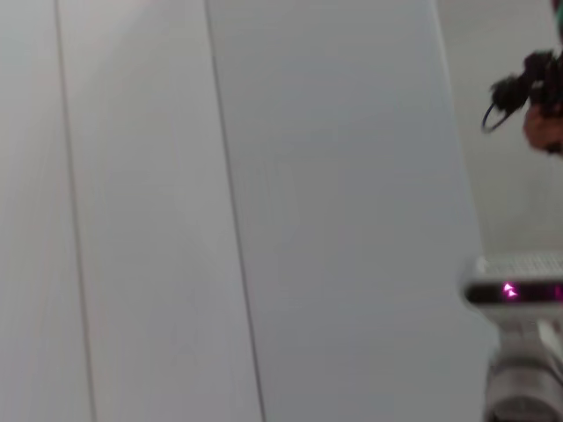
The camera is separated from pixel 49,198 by 0.525 meters.
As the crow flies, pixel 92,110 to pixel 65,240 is 0.178 meters.
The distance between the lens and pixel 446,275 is 0.852 meters.
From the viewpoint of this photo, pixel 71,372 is 0.503 meters away.
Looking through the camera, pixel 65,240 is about 0.532 meters away.
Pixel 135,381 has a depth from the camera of 0.595 meters.
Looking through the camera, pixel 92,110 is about 0.632 meters away.
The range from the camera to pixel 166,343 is 0.669 meters.
